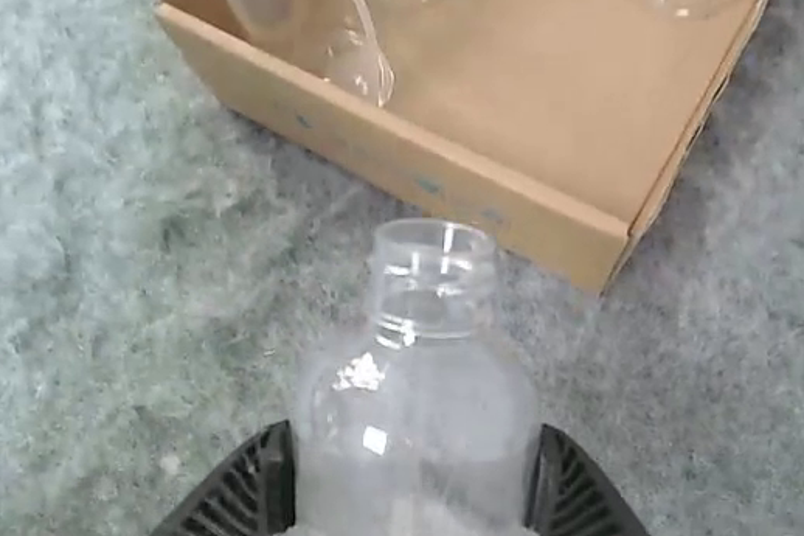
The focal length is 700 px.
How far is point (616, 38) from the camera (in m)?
0.26
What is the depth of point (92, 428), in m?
0.24
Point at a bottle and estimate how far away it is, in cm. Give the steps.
Position in the image: (416, 421)
Opposite edges: (296, 458), (528, 477)
Apparent size = √((528 − 296)² + (477 − 458)²) = 233 px
Physical size ≈ 4.2 cm
Distance = focal length × physical size / apparent size = 700 × 4.2 / 233 = 12.6 cm
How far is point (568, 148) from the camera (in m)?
0.25
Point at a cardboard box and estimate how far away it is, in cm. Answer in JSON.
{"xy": [548, 109], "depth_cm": 25.6}
